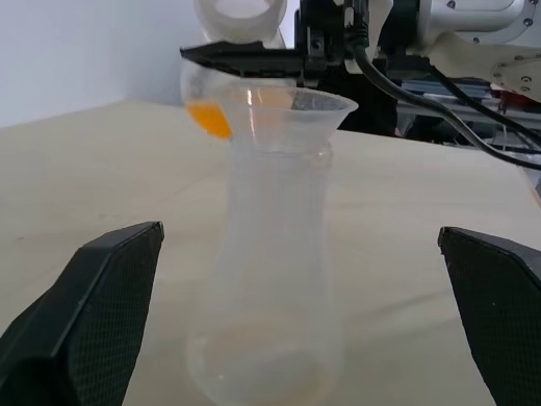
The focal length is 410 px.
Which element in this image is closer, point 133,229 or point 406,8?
point 133,229

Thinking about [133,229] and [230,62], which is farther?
[230,62]

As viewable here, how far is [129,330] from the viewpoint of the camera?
0.248 feet

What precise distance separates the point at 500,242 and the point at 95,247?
0.262ft

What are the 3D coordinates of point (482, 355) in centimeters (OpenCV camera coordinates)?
(4.3, 3.1, 8.1)

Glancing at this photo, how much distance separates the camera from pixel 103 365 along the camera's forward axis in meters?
0.07

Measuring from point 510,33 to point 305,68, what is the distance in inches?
4.87

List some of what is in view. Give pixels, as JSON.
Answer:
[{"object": "bottle", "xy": [272, 285]}, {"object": "funnel", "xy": [286, 107]}, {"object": "orange liquid", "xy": [212, 118]}]

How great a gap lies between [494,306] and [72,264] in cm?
7.8

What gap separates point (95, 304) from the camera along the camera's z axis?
63 mm

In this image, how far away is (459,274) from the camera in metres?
0.09

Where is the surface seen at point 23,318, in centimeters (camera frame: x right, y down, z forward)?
(-3.8, 1.8, 6.2)

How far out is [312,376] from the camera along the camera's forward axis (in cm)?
22.3

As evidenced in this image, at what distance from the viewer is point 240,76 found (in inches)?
8.98

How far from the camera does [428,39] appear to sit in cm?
24.5

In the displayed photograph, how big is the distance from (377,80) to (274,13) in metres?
0.07

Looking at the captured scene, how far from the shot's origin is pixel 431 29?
239mm
